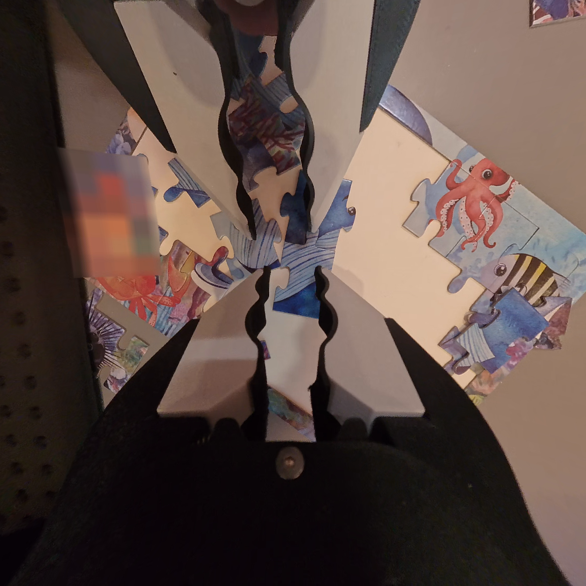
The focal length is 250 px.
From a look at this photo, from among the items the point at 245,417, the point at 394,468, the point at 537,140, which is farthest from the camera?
the point at 537,140

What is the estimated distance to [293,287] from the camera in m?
0.162

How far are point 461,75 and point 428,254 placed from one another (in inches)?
4.01

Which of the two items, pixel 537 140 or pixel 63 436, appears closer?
pixel 537 140

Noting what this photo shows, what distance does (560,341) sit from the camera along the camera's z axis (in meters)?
0.154

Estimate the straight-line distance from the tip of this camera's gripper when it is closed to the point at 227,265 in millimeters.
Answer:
45

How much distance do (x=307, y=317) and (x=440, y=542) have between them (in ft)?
0.417

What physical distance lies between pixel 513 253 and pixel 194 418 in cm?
19.2

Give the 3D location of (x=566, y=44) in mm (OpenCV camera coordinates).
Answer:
(151, -138, 136)

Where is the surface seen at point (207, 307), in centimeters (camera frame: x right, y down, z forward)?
(-5.8, 1.0, 16.7)

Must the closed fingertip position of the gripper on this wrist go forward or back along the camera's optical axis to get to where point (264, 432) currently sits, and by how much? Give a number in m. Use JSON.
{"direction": "forward", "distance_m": 0.021}

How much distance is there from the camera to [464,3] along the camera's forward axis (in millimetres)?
137

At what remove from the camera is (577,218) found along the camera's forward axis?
0.483ft

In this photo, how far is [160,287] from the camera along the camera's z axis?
0.167 m

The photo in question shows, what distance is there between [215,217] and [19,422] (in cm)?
18.9

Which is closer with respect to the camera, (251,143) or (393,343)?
(393,343)

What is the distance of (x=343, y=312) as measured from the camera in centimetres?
9.7

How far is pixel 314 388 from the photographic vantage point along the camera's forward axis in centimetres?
16.7

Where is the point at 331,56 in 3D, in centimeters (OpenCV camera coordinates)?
(1.2, -7.2, 7.5)

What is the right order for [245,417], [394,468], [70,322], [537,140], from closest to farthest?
[394,468] < [245,417] < [537,140] < [70,322]

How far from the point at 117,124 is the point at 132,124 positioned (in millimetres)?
11

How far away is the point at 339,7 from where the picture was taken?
0.067 metres

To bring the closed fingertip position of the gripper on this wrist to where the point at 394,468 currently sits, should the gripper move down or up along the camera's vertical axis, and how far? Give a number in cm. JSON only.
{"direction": "down", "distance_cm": 5.0}

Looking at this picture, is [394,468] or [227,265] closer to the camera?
[394,468]

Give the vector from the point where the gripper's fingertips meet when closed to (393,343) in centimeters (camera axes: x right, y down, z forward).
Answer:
(3.3, 3.2, -6.9)

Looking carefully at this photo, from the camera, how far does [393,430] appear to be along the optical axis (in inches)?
2.33

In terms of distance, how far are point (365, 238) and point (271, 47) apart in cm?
12.4
